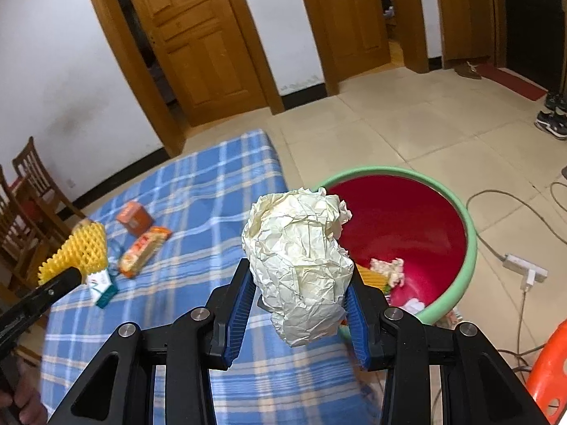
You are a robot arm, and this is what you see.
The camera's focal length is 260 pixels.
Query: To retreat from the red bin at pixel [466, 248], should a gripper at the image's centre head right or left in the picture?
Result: Left.
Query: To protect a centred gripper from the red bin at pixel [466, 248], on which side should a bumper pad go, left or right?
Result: Right.
